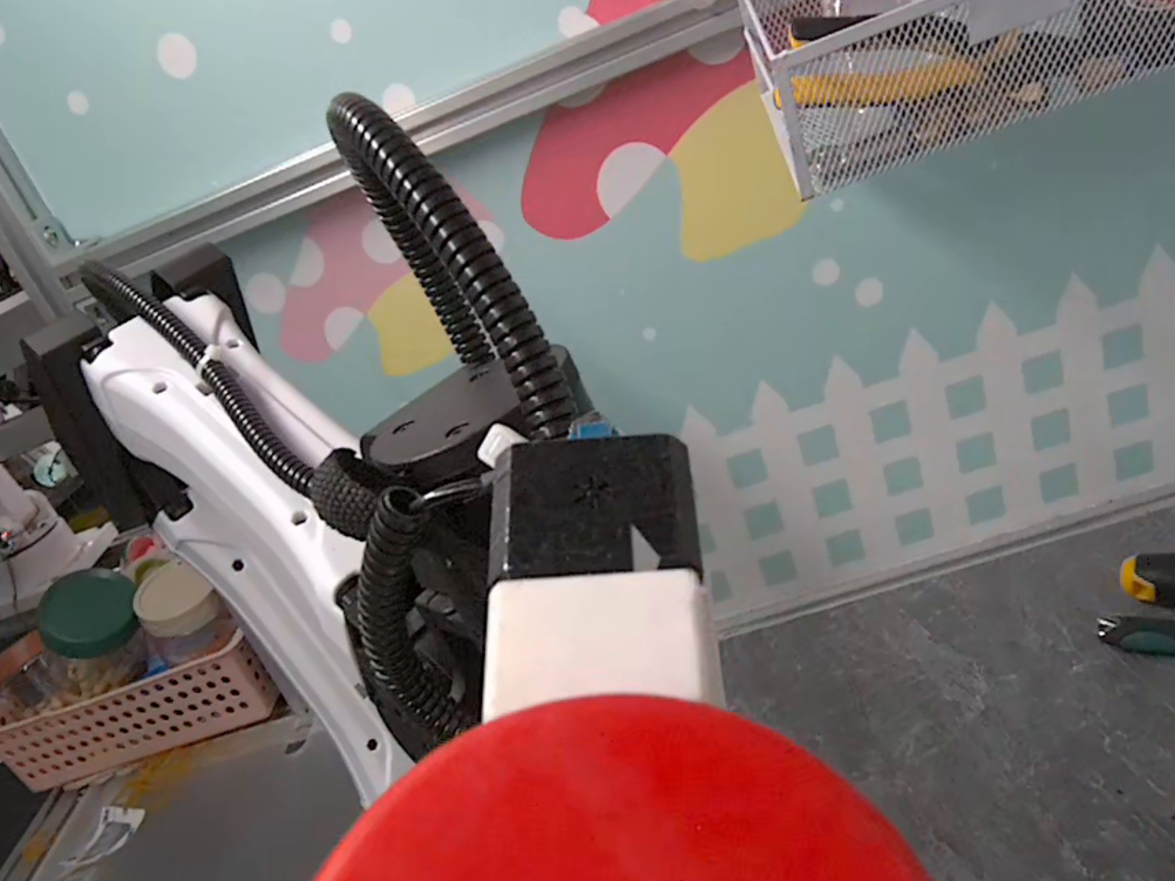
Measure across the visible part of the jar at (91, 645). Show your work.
Physical size ≈ 11.2 cm
Opposite edges: (78, 572), (100, 696)
Apparent size = √((100 − 78)² + (696 − 572)²) = 126 px
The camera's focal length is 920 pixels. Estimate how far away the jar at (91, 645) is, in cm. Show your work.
Depth = focal length × physical size ÷ apparent size = 920 × 11.2 ÷ 126 = 81.8 cm
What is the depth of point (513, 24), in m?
0.622
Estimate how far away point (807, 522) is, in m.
0.795
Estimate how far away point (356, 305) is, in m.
0.714
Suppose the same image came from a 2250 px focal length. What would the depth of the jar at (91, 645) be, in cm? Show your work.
Depth = focal length × physical size ÷ apparent size = 2250 × 11.2 ÷ 126 = 200.0 cm
